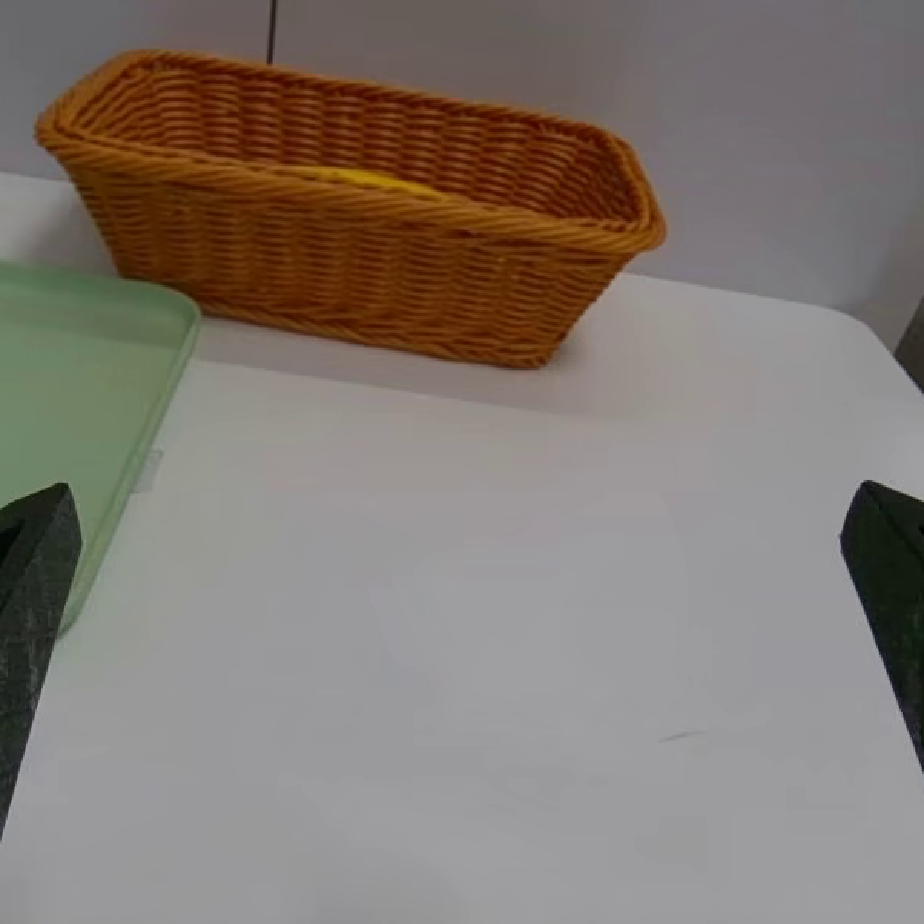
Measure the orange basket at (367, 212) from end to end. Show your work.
Actual size: about 25.7 cm
Edges: (57, 159), (630, 259)
Size in the image = sqrt((630 - 57)^2 + (259 - 159)^2) = 582 px
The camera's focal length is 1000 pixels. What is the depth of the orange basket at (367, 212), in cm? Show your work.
Distance = focal length * actual size / size in the image = 1000 * 25.7 / 582 = 44.2 cm
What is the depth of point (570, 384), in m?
0.505
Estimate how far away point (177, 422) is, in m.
0.420
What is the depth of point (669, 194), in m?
0.617
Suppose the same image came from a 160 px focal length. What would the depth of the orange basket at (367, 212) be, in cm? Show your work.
Distance = focal length * actual size / size in the image = 160 * 25.7 / 582 = 7.1 cm
